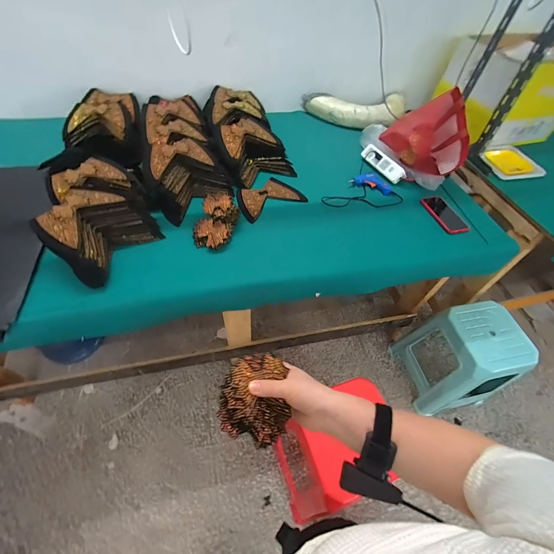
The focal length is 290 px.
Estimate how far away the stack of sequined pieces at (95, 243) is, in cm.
73.0
